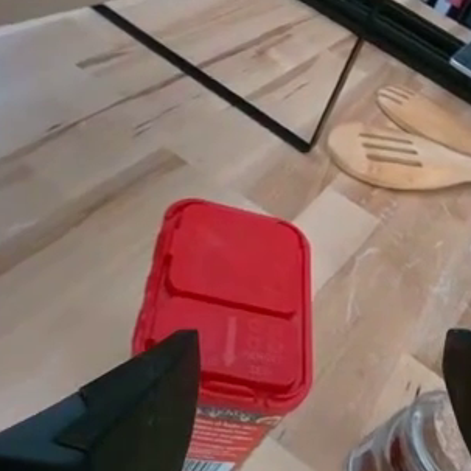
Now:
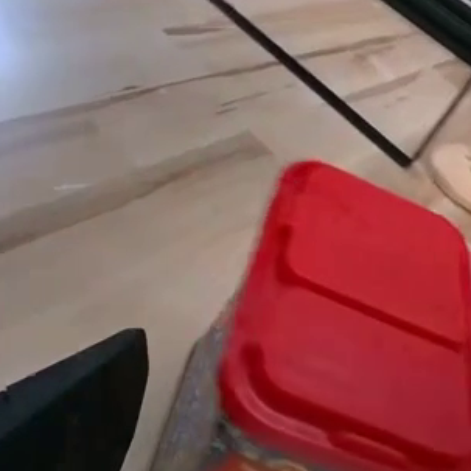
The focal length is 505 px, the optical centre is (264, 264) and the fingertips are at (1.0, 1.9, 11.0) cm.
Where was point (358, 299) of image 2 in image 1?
[219, 297]
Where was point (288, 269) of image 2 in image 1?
[171, 285]
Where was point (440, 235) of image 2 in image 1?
[283, 239]
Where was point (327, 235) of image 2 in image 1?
[196, 257]
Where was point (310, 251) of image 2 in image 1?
[184, 271]
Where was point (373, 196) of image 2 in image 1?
[231, 219]
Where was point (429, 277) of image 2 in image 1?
[273, 273]
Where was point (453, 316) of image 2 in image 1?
[289, 295]
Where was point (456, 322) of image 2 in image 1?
[291, 299]
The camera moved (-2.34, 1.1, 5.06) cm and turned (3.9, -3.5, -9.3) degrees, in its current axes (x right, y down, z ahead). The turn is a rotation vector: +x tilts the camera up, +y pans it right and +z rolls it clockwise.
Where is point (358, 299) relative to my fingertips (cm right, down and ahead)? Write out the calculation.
In image 1: (219, 297)
Lens distortion: small
With the camera's turn undone = (219, 297) rotated by (-3.9, 3.5, 9.3) degrees = (242, 326)
Disparity in x = 242 - 358 = -116 px
Pixels from centre = 242 - 264 = -22 px
Depth = (focal length · move right - pixels from centre · move ahead) / disparity = (505 · (-2.34) - (-22) · 5.06) / (-116) = (-1181.7 - (-111.32)) / (-116) = -1070.38 / (-116) = 9.2 cm
Right of the camera = (x - centre x) · depth / focal length = (358 - 264) · 9.2 / 505 = 1.7 cm
Down from the camera = (y - centre y) · depth / focal length = (299 - 264) · 9.2 / 505 = 0.6 cm
From the fingertips = (right, down, depth) - fingertips = (1.7, 0.6, 9.2) - (1.0, 1.9, 11.0) = (0.7, -1.3, -1.8) cm
Between the fingers? maybe
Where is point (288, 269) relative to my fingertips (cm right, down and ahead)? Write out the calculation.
In image 1: (171, 285)
Lens distortion: small
With the camera's turn undone = (171, 285) rotated by (-3.9, 3.5, 9.3) degrees = (197, 306)
Disparity in x = 197 - 288 = -91 px
Pixels from centre = 197 - 264 = -67 px
Depth = (focal length · move right - pixels from centre · move ahead) / disparity = (505 · (-2.34) - (-67) · 5.06) / (-91) = (-1181.7 - (-339.02)) / (-91) = -842.68 / (-91) = 9.3 cm
Right of the camera = (x - centre x) · depth / focal length = (288 - 264) · 9.3 / 505 = 0.4 cm
Down from the camera = (y - centre y) · depth / focal length = (269 - 264) · 9.3 / 505 = 0.1 cm
From the fingertips = (right, down, depth) - fingertips = (0.4, 0.1, 9.3) - (1.0, 1.9, 11.0) = (-0.6, -1.8, -1.7) cm
Between the fingers? no
